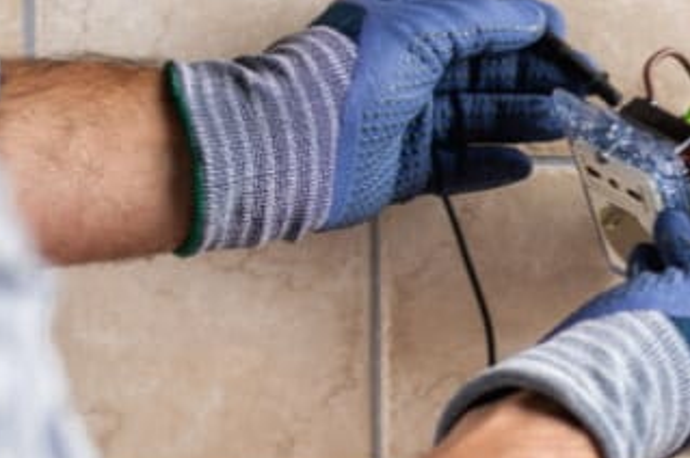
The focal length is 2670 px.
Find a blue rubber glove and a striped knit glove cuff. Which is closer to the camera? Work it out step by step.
Blue rubber glove: pixel (366, 111), depth ≈ 122.8 cm
Striped knit glove cuff: pixel (606, 387), depth ≈ 101.9 cm
Compare the depths: 101.9 < 122.8
Closer: striped knit glove cuff
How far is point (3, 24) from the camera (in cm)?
132.9
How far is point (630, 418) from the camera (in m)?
1.020
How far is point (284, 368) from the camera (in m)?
1.338
